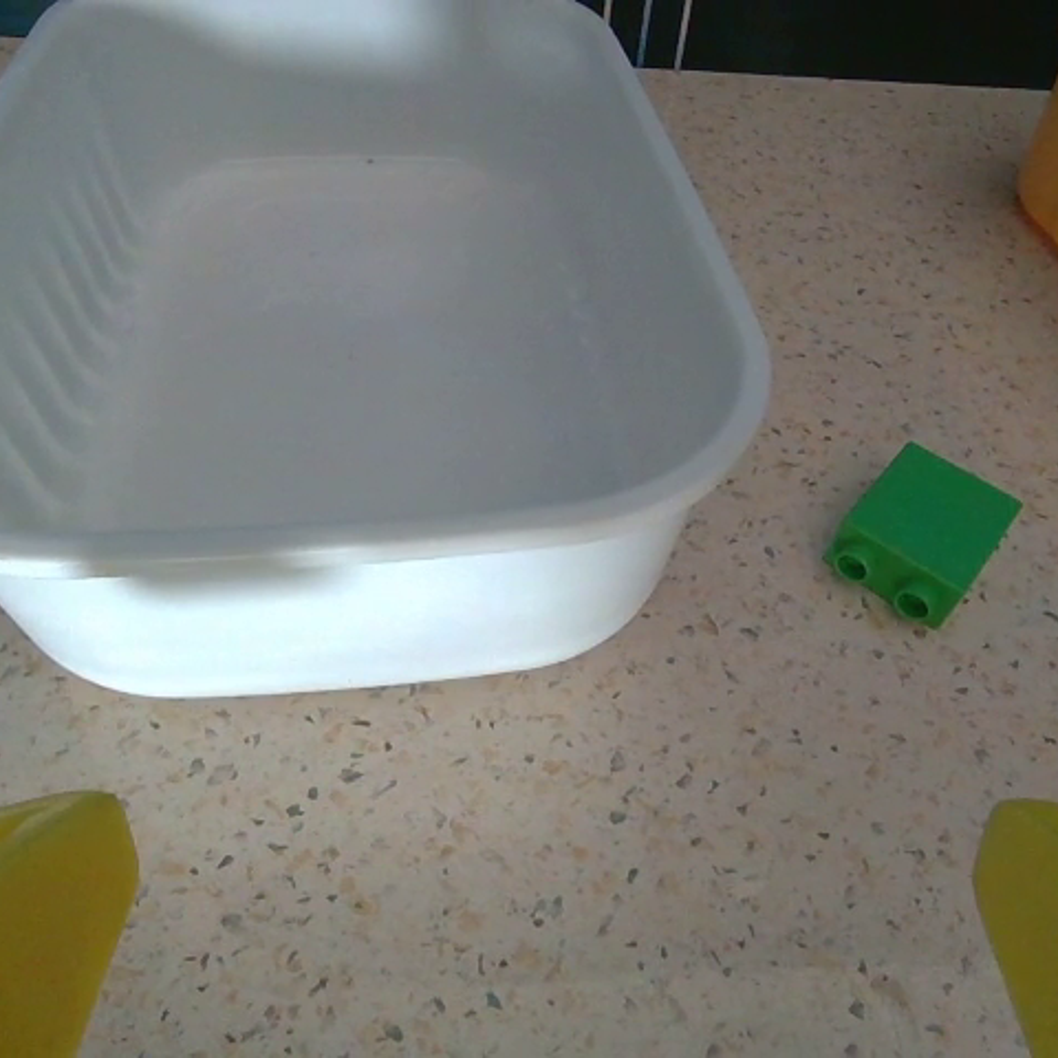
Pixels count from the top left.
What distance is the green lego located at (915, 541) from the camera at in m? Answer: 0.200
How wide is the green lego located at (915, 541) where the fingers would close on it in m? Answer: 0.030
